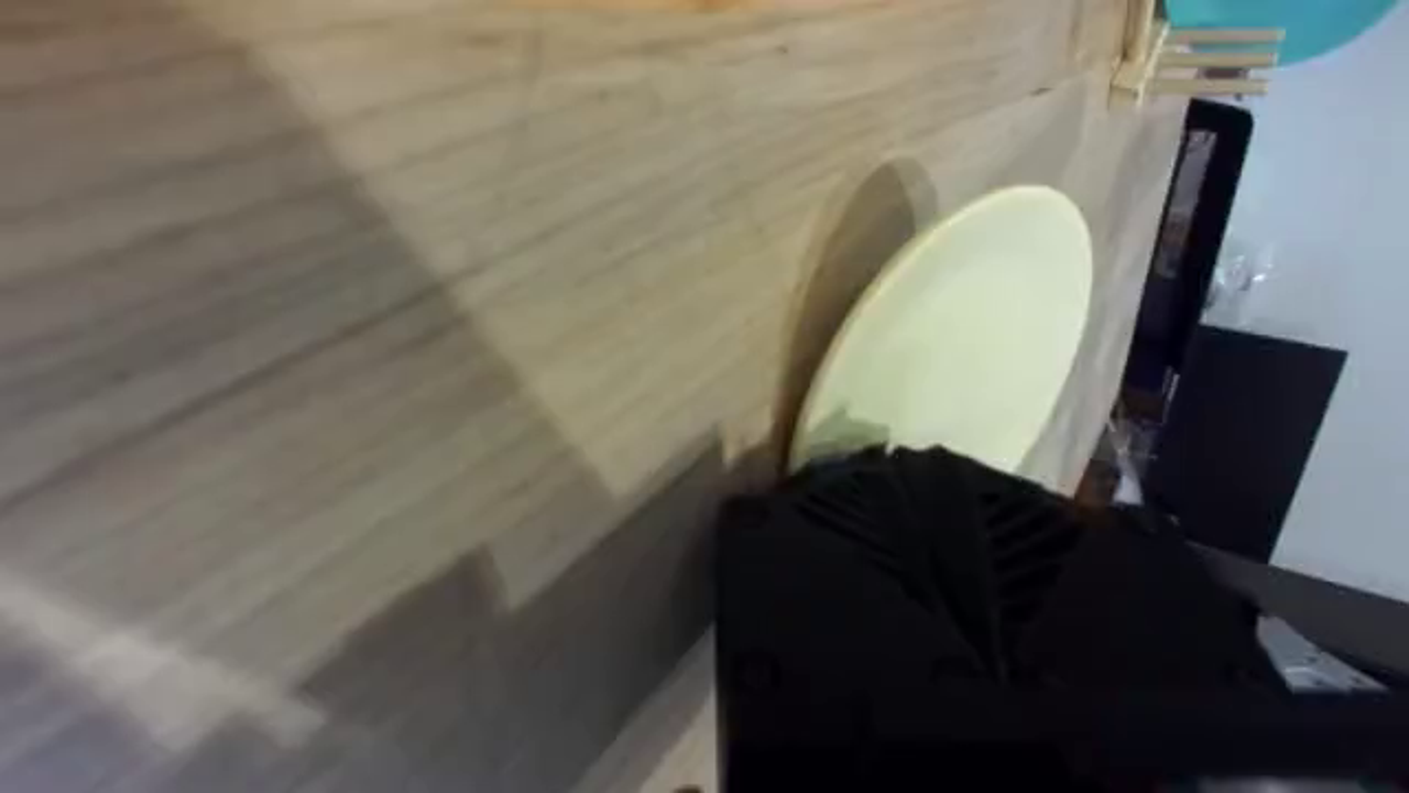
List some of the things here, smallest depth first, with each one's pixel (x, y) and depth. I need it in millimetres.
1. pale yellow plate: [967, 340], 186 mm
2. wooden rack: [1159, 58], 446 mm
3. black monitor: [1194, 221], 1315 mm

